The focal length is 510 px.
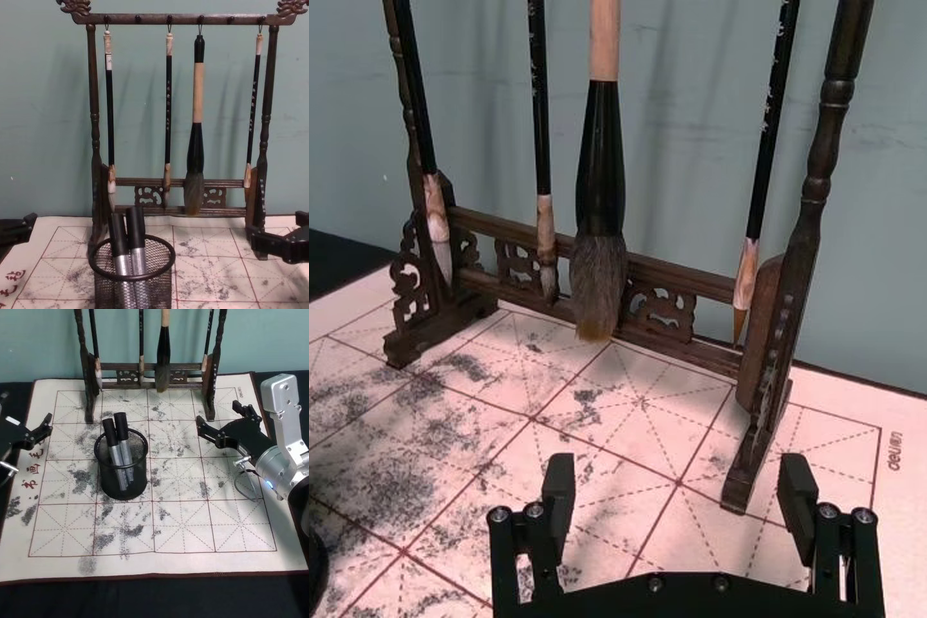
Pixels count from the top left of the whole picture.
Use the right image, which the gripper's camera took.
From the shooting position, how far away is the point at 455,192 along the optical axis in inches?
18.97

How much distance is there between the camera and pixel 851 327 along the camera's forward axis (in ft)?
1.172

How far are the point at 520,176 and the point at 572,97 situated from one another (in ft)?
0.284

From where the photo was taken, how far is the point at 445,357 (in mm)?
380

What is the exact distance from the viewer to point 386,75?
0.458 m

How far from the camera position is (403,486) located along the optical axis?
280 mm

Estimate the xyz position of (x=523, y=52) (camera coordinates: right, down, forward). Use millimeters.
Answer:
(-72, -196, 391)

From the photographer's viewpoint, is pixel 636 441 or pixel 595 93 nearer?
pixel 595 93

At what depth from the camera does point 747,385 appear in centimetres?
27.4

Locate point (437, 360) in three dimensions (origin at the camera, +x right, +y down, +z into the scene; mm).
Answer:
(-130, 37, 377)

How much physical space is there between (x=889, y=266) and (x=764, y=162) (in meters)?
0.170

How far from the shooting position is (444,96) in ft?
1.449

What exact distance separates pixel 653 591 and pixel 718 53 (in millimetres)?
323

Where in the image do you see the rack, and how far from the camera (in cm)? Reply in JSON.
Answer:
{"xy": [635, 276], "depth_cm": 28.8}

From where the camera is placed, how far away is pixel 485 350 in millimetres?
385

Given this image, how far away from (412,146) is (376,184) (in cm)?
22.9

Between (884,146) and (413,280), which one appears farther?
(413,280)
